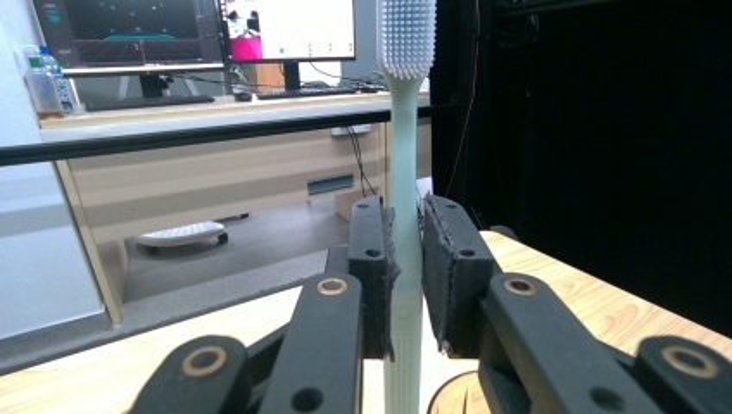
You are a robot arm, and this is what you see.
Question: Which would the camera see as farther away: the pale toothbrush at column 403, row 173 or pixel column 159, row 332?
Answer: pixel column 159, row 332

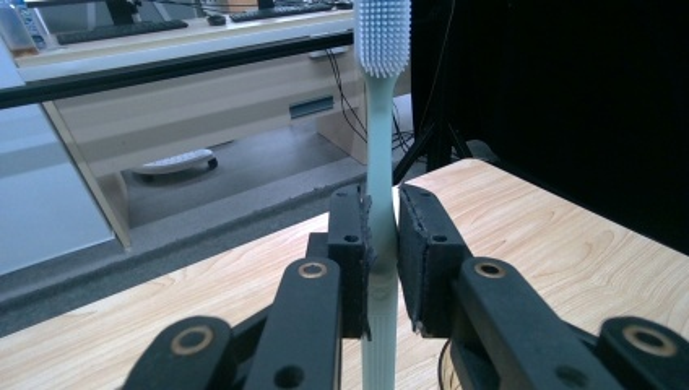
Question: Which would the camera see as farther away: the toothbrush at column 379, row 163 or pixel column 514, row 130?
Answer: pixel column 514, row 130

